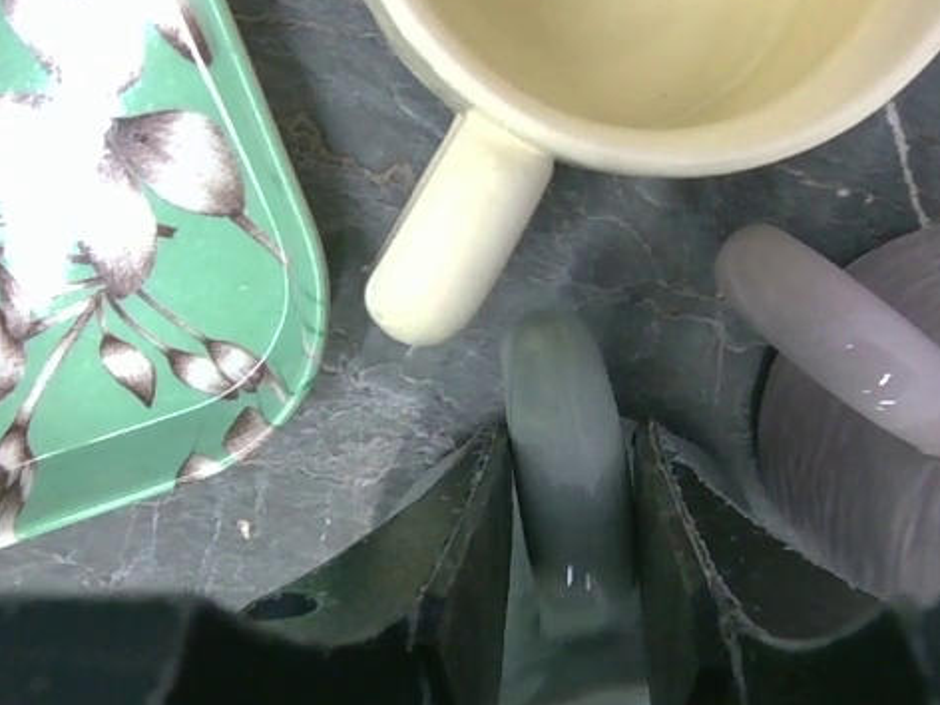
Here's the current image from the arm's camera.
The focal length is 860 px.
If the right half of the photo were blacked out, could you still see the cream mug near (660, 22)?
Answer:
no
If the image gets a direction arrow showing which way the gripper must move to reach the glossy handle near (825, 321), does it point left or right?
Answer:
right
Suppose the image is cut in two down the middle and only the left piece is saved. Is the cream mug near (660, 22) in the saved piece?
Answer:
no
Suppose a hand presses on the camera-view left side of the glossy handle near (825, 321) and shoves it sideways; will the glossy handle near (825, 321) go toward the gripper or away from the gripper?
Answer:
away from the gripper
